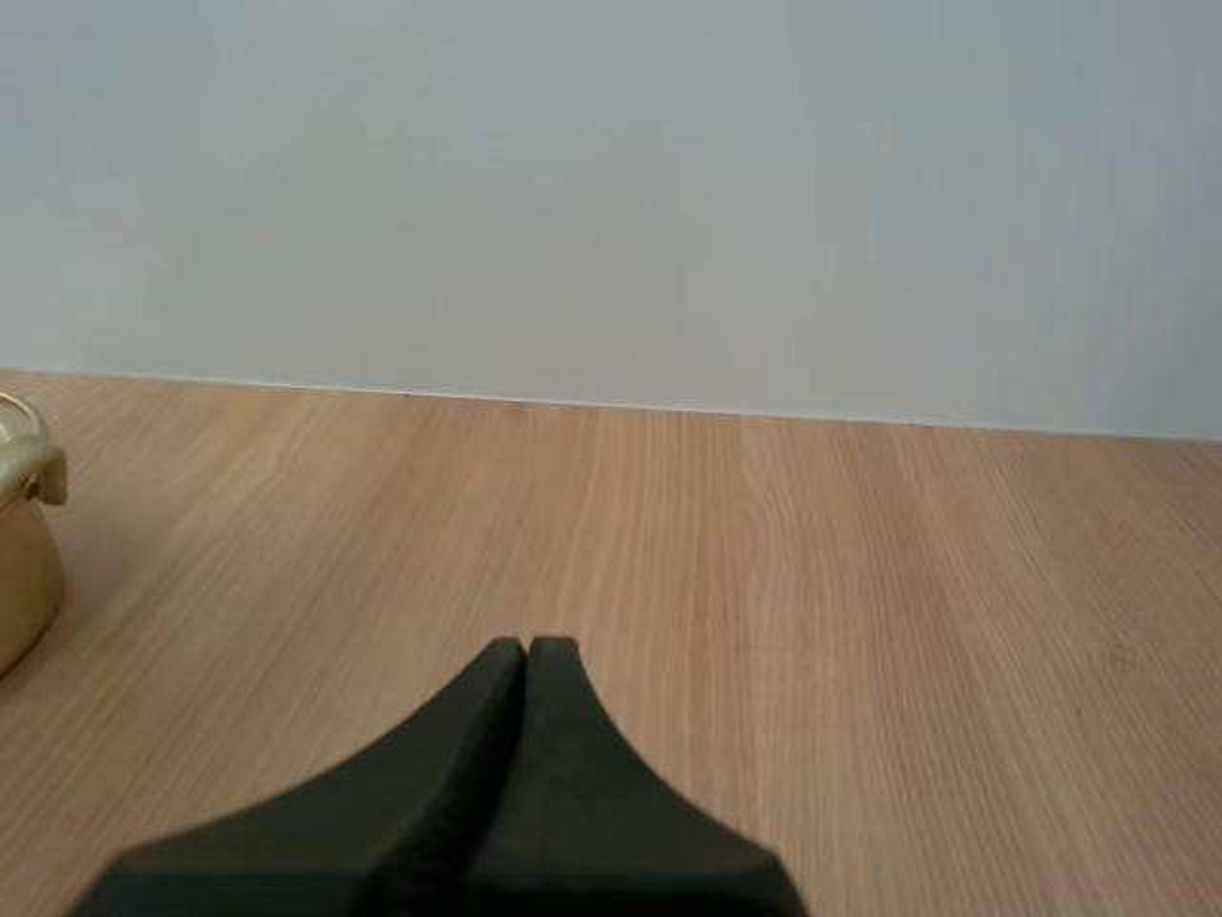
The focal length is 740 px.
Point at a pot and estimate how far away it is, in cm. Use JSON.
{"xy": [31, 459], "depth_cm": 23.1}
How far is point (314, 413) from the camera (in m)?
0.433
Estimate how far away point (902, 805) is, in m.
0.234
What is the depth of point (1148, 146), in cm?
33.2
